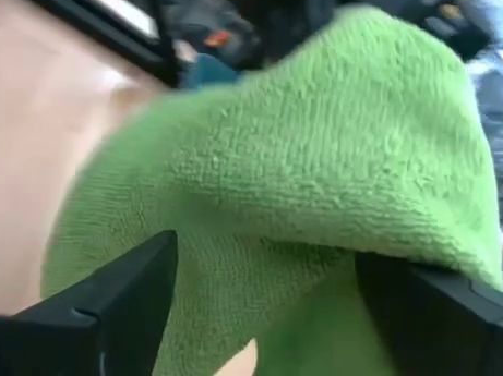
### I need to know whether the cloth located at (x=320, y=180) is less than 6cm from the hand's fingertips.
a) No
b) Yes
b

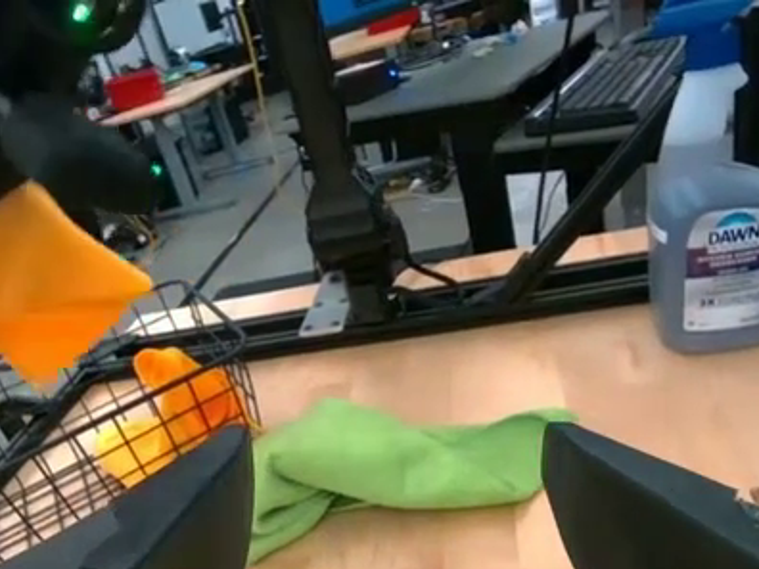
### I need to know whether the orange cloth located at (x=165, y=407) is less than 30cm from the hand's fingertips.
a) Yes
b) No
b

